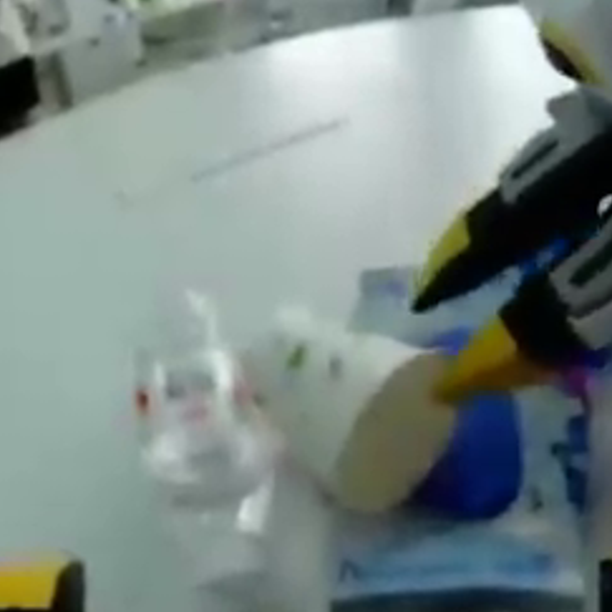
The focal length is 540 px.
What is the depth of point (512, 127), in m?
0.574
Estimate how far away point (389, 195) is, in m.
0.464
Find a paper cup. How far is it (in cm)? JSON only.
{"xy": [348, 399], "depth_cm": 18.9}
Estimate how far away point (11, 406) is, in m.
0.309
